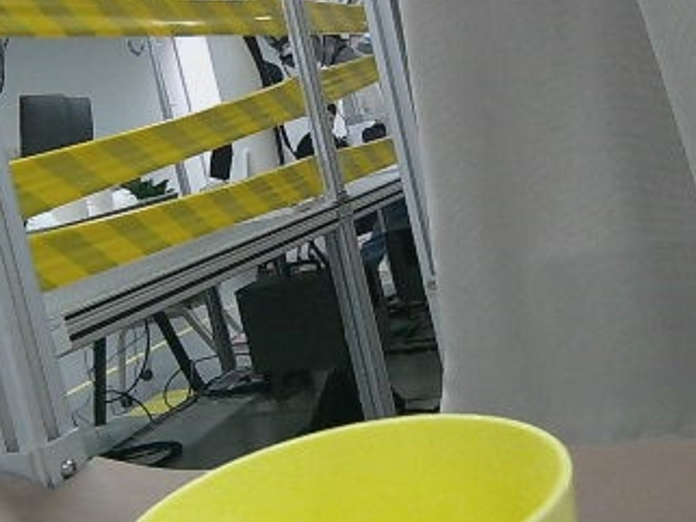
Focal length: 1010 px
[INFO] pixel <467, 276> camera distance: 903 millimetres.
[INFO] distant one of pixel <37, 479>, pixel <432, 189>: Pixel <432, 189>.
[INFO] pixel <432, 50> depth estimate: 886 millimetres.
[INFO] measured depth of pixel <20, 289>: 756 millimetres.
